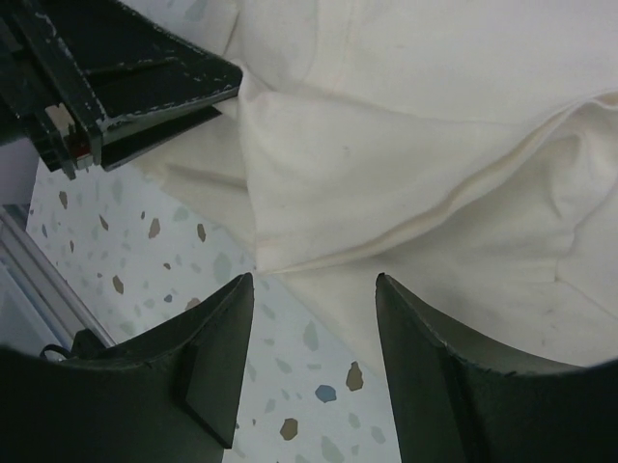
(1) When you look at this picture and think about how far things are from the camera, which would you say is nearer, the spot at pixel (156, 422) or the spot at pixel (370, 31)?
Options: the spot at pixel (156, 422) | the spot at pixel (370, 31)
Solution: the spot at pixel (156, 422)
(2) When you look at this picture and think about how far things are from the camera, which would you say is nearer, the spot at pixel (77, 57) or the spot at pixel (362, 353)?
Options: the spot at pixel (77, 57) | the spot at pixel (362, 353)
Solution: the spot at pixel (77, 57)
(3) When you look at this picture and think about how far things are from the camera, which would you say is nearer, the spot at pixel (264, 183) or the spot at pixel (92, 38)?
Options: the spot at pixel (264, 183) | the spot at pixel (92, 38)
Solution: the spot at pixel (92, 38)
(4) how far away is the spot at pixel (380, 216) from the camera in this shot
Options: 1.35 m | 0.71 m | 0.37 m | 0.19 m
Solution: 0.19 m
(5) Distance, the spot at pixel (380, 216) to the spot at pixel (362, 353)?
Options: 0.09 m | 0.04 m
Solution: 0.09 m
